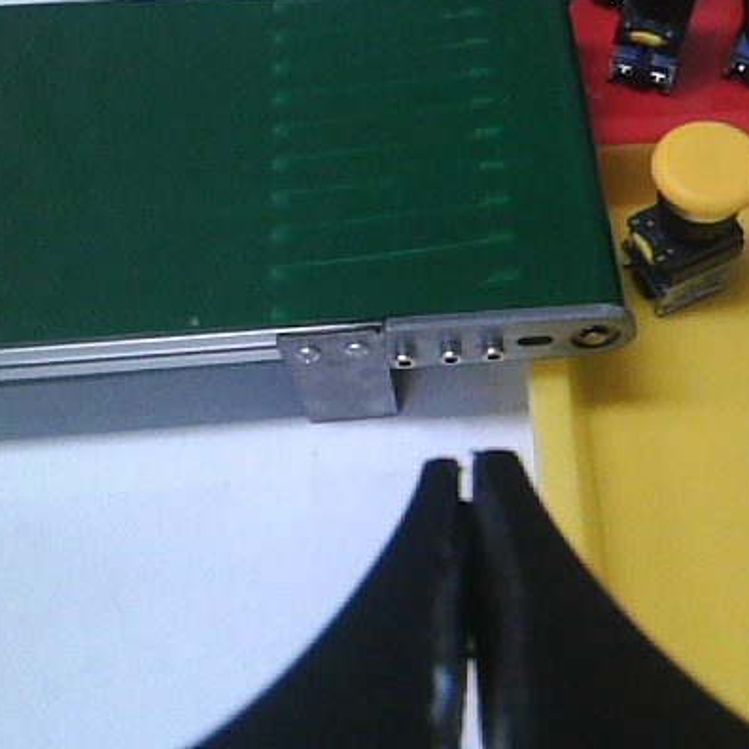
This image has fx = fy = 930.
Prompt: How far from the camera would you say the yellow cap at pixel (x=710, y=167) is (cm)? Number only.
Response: 31.0

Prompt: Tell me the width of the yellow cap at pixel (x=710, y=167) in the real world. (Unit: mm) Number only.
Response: 37

